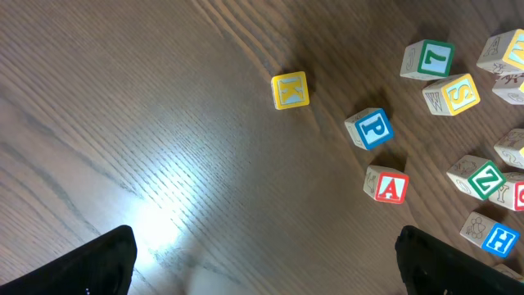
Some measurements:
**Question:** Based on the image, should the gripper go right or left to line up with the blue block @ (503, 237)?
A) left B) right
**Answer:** B) right

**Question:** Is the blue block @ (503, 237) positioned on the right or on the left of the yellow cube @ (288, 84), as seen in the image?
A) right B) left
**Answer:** A) right

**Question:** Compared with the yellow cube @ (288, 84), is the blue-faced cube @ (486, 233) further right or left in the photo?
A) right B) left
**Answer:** A) right

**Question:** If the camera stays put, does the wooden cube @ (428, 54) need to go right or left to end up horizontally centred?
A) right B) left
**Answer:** B) left

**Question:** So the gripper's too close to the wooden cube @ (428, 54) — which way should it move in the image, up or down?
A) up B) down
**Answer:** B) down

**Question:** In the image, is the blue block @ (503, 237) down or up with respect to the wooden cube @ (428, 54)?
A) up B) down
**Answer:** B) down

